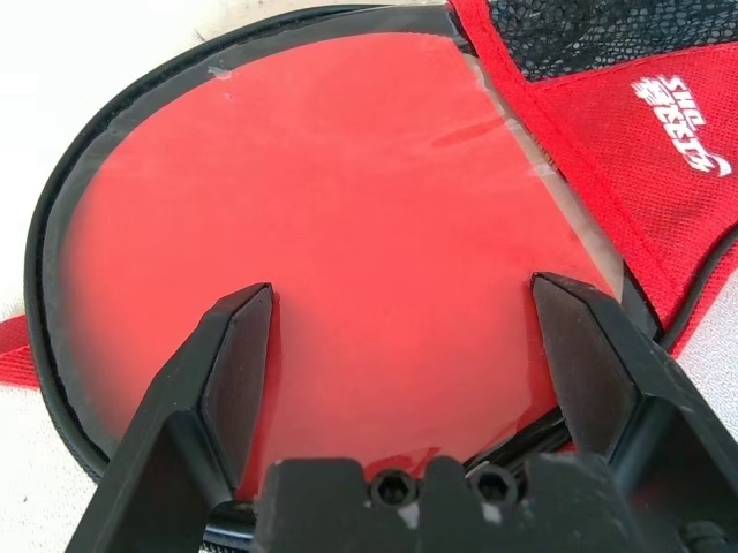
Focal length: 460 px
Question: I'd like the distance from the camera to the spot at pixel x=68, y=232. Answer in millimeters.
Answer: 140

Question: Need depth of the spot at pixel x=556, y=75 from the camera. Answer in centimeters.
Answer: 15.9

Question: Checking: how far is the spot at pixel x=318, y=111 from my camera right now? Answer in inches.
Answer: 6.2

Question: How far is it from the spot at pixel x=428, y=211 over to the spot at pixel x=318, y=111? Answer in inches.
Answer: 2.1

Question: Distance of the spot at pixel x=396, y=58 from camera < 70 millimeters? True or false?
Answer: false

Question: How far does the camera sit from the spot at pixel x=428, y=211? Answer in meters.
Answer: 0.140

